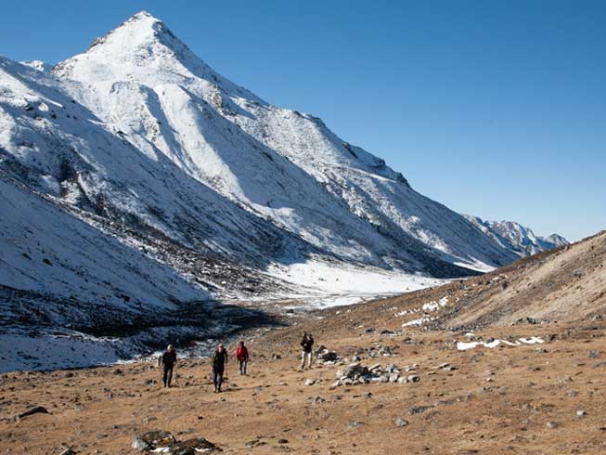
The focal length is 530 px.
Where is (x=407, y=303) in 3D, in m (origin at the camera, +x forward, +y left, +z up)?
(50.37, -9.98, -7.20)

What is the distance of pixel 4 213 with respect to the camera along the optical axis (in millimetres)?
70025

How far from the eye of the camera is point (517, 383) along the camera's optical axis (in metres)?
16.5

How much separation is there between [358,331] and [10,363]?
25.2 meters

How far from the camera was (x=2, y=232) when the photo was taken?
65.3 m

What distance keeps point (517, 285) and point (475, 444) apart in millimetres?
29762

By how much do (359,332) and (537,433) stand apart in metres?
29.6

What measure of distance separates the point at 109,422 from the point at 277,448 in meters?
8.62

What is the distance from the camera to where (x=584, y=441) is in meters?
11.2

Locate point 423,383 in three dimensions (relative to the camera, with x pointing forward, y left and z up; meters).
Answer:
(18.66, -4.25, -5.48)

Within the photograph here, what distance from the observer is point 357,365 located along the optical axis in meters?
20.8

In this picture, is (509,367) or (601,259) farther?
(601,259)

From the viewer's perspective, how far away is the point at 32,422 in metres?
20.5

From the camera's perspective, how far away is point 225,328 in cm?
6003

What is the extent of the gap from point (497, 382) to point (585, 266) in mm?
22669

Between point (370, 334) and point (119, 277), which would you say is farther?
point (119, 277)

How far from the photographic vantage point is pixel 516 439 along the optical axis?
39.7ft

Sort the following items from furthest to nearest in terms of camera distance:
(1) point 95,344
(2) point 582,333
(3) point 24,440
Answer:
(1) point 95,344, (2) point 582,333, (3) point 24,440

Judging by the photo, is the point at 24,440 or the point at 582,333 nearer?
the point at 24,440

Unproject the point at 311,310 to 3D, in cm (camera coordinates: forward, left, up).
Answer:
(7374, -117, -1154)

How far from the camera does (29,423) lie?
20327 mm

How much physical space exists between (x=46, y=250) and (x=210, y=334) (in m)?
27.8

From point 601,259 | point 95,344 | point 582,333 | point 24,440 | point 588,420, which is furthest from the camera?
point 95,344
